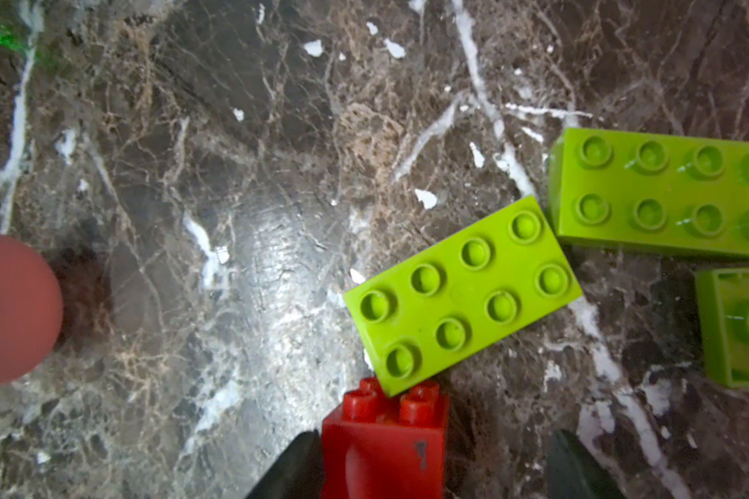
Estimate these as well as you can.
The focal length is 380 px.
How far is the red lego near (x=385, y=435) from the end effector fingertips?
~1.1 centimeters
